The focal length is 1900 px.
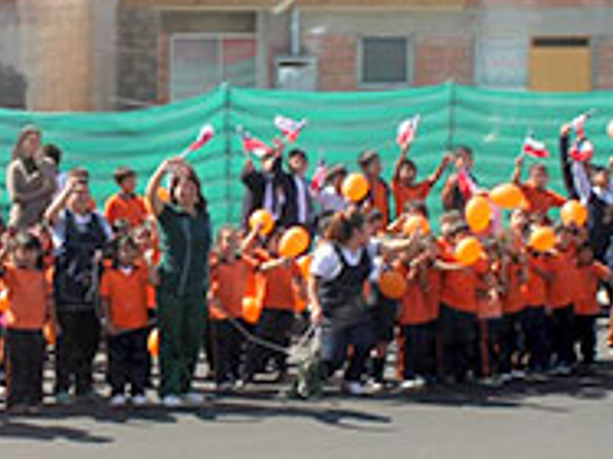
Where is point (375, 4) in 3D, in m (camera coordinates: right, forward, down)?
(0.95, 26.60, -3.11)

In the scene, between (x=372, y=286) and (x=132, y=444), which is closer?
(x=132, y=444)

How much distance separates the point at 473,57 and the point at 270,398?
13518mm

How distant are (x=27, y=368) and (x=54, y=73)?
40.5 feet

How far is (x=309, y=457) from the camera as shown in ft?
37.9

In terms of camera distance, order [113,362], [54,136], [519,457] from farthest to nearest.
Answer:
[54,136] → [113,362] → [519,457]

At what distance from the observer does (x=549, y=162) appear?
21.0 metres

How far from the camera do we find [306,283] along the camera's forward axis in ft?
49.6

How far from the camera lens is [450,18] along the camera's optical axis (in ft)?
87.9

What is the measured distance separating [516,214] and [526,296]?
33.2 inches

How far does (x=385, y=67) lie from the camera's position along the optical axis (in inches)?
1057

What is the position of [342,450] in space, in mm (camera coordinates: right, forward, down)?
(210, 11802, 1343)

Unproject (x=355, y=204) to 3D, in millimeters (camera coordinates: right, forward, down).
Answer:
(438, 17438, -224)

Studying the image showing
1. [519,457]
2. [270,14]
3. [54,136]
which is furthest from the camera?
[270,14]

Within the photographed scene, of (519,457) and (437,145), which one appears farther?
(437,145)

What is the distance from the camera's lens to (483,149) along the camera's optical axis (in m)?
20.9

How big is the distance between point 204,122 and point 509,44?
27.2 feet

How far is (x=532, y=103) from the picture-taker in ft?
69.4

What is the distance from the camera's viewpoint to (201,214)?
14371mm

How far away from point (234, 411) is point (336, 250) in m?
1.64

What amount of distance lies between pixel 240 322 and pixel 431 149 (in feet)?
20.8

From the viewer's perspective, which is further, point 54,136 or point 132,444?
point 54,136

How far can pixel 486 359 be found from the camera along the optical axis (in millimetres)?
14933
